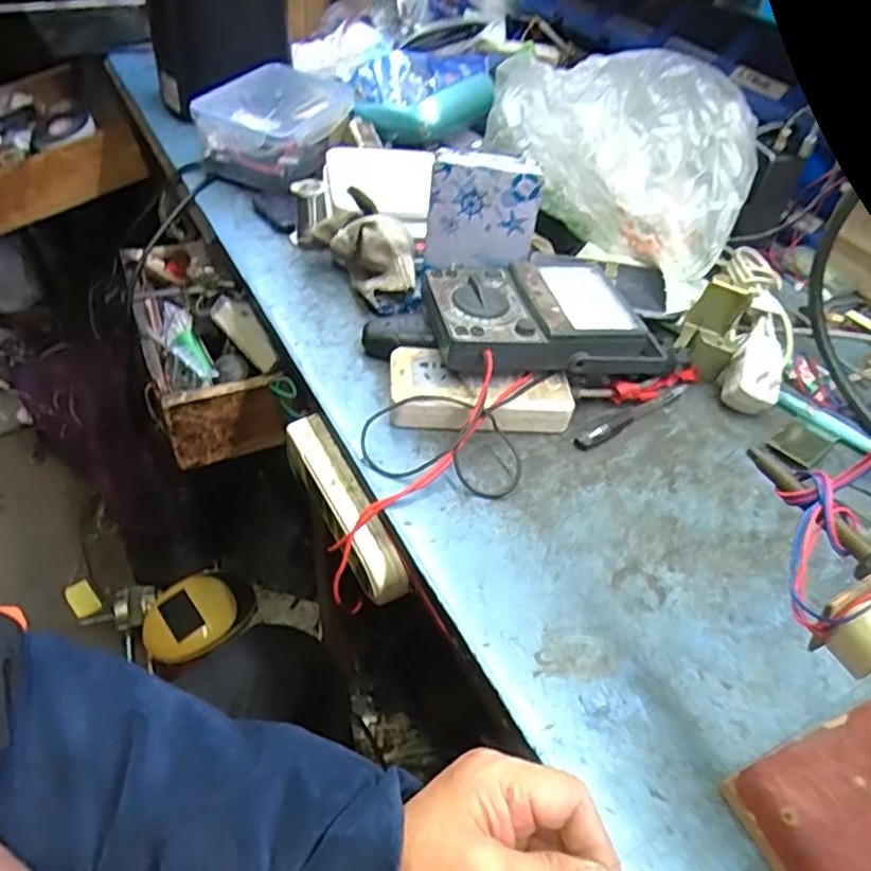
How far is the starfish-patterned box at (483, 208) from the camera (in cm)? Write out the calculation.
Endpoints: (482, 151), (482, 267)
Real span ≈ 10.5 cm
Apparent span = 267 - 151 = 116 px
Focal length ≈ 650 px
Depth = focal length × real span / apparent span = 650 × 10.5 / 116 = 58.8 cm
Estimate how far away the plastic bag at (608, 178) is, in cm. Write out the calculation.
Endpoints: (482, 144), (757, 144)
Real span ≈ 28.5 cm
Apparent span = 757 - 482 = 275 px
Depth = focal length × real span / apparent span = 650 × 28.5 / 275 = 67.4 cm
